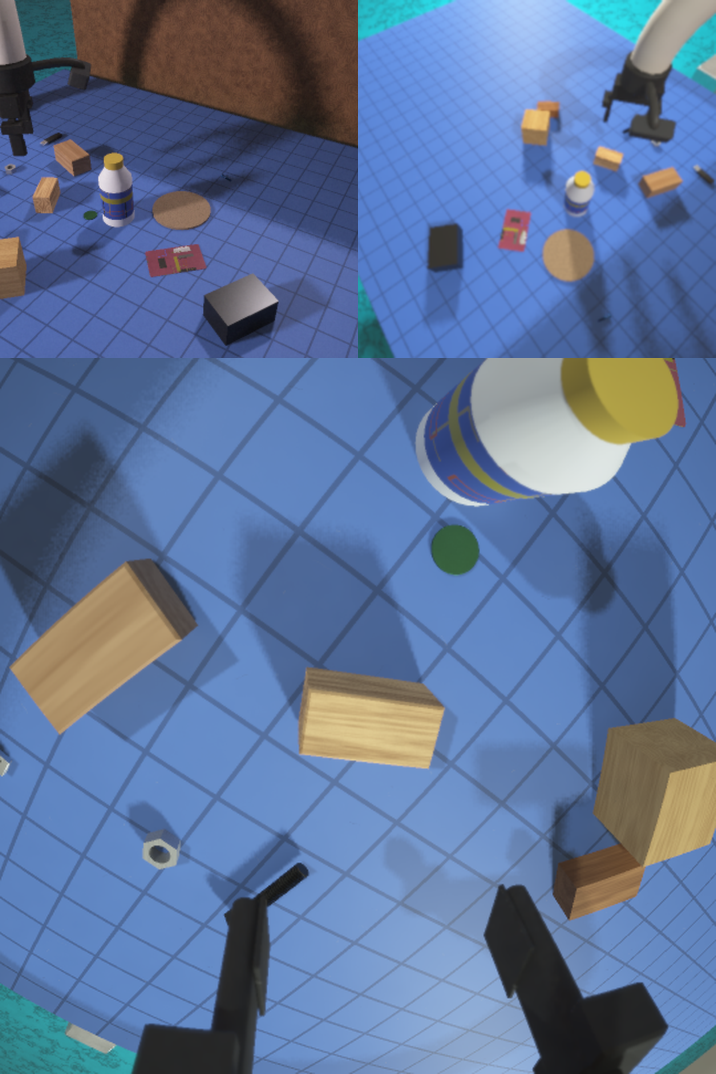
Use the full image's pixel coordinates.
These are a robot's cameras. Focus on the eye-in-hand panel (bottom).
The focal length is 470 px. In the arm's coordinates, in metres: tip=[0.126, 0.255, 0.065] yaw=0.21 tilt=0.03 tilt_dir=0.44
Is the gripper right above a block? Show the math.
Block: at (368, 718)
Spot straight below the gripper: (343, 745)
Error right in the picture ≈ 0.006 m
Error up in the picture ≈ 0.027 m
Picture right, in the arm's axes = (cos(yaw), sin(yaw)) = (cos(0.21), sin(0.21)) = (0.978, 0.208)
Picture up, in the arm's axes = (-sin(yaw), cos(yaw)) = (-0.208, 0.978)
Move = error right × picture right + error up × picture up = 0.006 × (0.978, 0.208) + 0.027 × (-0.208, 0.978) = (0.000, 0.028) m
Goal = tip + move = (0.126, 0.255) + (0.000, 0.028) = (0.126, 0.283) m
Length of the move = √(0.000² + 0.028²) = 0.028 m
Lined up (within 0.02 m)? 0.028 ≥ 0.02, so no
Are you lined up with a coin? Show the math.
Coin: at (455, 549)
Spot straight below the gripper: (343, 745)
Error right in the picture ≈ 0.051 m
Error up in the picture ≈ 0.096 m
Picture right, in the arm's axes = (cos(yaw), sin(yaw)) = (cos(0.21), sin(0.21)) = (0.978, 0.208)
Picture up, in the arm's axes = (-sin(yaw), cos(yaw)) = (-0.208, 0.978)
Move = error right × picture right + error up × picture up = 0.051 × (0.978, 0.208) + 0.096 × (-0.208, 0.978) = (0.030, 0.104) m
Goal = tip + move = (0.126, 0.255) + (0.030, 0.104) = (0.156, 0.359) m
Length of the move = √(0.030² + 0.104²) = 0.108 m
Lined up (within 0.02 m)? 0.108 ≥ 0.02, so no
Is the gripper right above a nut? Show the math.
Nut: at (158, 856)
Spot straight below the gripper: (343, 745)
Error right in the picture ≈ -0.103 m
Error up in the picture ≈ -0.066 m
Picture right, in the arm's axes = (cos(yaw), sin(yaw)) = (cos(0.21), sin(0.21)) = (0.978, 0.208)
Picture up, in the arm's axes = (-sin(yaw), cos(yaw)) = (-0.208, 0.978)
Move = error right × picture right + error up × picture up = -0.103 × (0.978, 0.208) + (-0.066) × (-0.208, 0.978) = (-0.087, -0.086) m
Goal = tip + move = (0.126, 0.255) + (-0.087, -0.086) = (0.039, 0.169) m
Length of the move = √((-0.087)² + (-0.086)²) = 0.122 m
Lined up (within 0.02 m)? 0.122 ≥ 0.02, so no
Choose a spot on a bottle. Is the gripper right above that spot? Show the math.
Bottle: at (543, 426)
Spot straight below the gripper: (343, 745)
Error right in the picture ≈ 0.044 m
Error up in the picture ≈ 0.133 m
Picture right, in the arm's axes = (cos(yaw), sin(yaw)) = (cos(0.21), sin(0.21)) = (0.978, 0.208)
Picture up, in the arm's axes = (-sin(yaw), cos(yaw)) = (-0.208, 0.978)
Move = error right × picture right + error up × picture up = 0.044 × (0.978, 0.208) + 0.133 × (-0.208, 0.978) = (0.015, 0.139) m
Goal = tip + move = (0.126, 0.255) + (0.015, 0.139) = (0.141, 0.394) m
Length of the move = √(0.015² + 0.139²) = 0.140 m
Lined up (within 0.02 m)? 0.140 ≥ 0.02, so no
